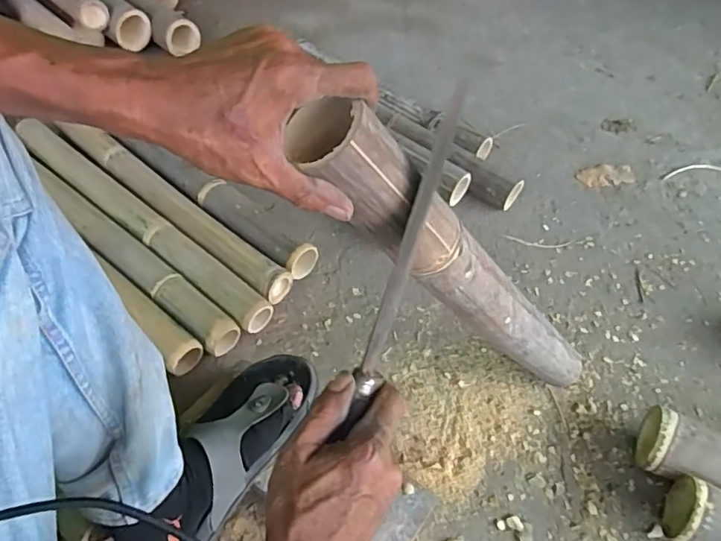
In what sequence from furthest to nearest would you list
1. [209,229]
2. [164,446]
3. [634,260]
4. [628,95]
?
1. [628,95]
2. [634,260]
3. [209,229]
4. [164,446]

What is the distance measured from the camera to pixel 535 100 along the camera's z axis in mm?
1355

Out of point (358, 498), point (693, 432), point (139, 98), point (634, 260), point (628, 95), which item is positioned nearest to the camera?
point (139, 98)

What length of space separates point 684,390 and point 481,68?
36.56 inches

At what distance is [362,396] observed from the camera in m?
0.38

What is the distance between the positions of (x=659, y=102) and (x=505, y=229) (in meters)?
0.67

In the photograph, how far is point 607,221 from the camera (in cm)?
106.0

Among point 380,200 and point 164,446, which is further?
point 164,446

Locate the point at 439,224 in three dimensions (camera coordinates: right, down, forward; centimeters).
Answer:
(6.1, -3.5, 41.9)

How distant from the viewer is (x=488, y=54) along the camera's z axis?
1.45m

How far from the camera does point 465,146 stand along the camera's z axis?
1092 mm

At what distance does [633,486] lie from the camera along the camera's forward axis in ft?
2.44

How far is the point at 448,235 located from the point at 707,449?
52.5 cm

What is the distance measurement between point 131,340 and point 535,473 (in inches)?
21.91

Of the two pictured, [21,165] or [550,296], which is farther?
[550,296]

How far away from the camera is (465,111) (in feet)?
4.23

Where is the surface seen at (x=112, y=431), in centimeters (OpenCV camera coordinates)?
(-22.9, 14.8, 49.9)

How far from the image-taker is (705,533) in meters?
0.63

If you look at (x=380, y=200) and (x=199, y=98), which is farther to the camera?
(x=380, y=200)

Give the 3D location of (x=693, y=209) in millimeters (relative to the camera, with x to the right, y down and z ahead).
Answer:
(677, -125, 1102)

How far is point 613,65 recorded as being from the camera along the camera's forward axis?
4.784 feet

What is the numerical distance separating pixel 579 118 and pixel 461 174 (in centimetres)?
51.4

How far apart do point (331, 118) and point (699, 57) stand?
155.7 centimetres
